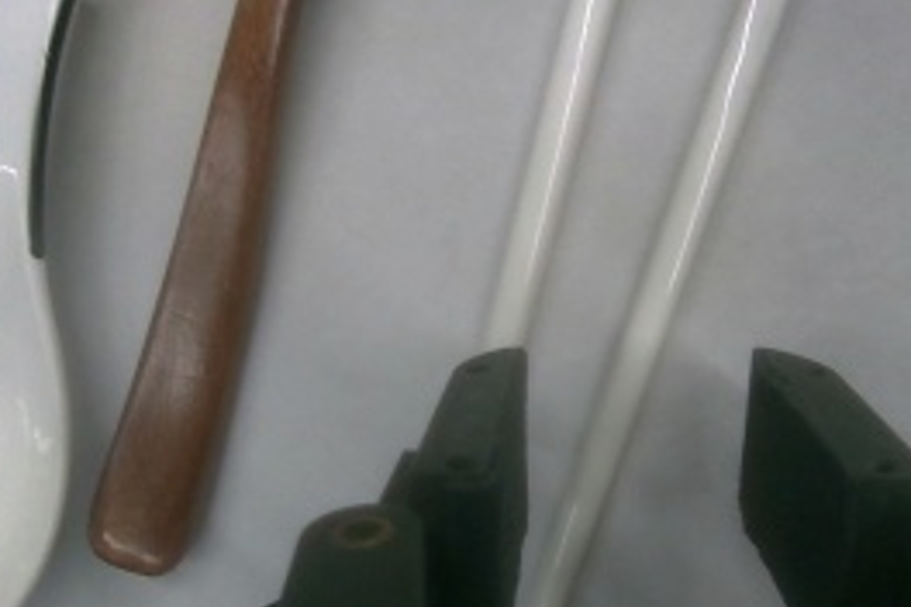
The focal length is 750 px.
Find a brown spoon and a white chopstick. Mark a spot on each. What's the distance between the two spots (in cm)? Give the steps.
Brown spoon: at (170, 429), depth ≈ 11.8 cm
White chopstick: at (667, 260), depth ≈ 12.2 cm
Difference across the image ≈ 8.3 cm
Depth difference = 12.2 − 11.8 = 0.4 cm
Distance = √(difference across the image² + depth difference²) = √(8.3² + 0.4²) = 8.3 cm
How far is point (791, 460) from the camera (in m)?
0.083
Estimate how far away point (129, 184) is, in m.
0.125
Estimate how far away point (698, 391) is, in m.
0.122
